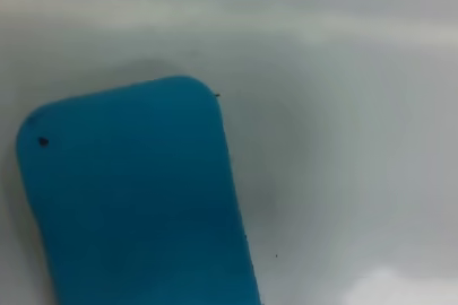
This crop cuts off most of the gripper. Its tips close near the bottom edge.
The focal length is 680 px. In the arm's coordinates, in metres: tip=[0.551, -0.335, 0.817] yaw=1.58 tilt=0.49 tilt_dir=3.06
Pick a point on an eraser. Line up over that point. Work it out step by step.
Eraser: pixel (146, 237)
Going straight down, the gripper lands at: (208, 259)
Error right in the picture ≈ -0.016 m
Error up in the picture ≈ 0.006 m
Picture right, in the arm's axes = (cos(yaw), sin(yaw)) = (cos(1.58), sin(1.58)) = (-0.009, 1.000)
Picture up, in the arm's axes = (-sin(yaw), cos(yaw)) = (-1.000, -0.009)
Move = error right * picture right + error up * picture up = -0.016 * (-0.009, 1.000) + 0.006 * (-1.000, -0.009) = (-0.006, -0.016) m
Goal = tip + move = (0.551, -0.335) + (-0.006, -0.016) = (0.545, -0.351) m
Distance to move = sqrt((-0.006)^2 + (-0.016)^2) = 0.017 m
Already lined up (within 0.02 m)? 0.017 < 0.02, so yes
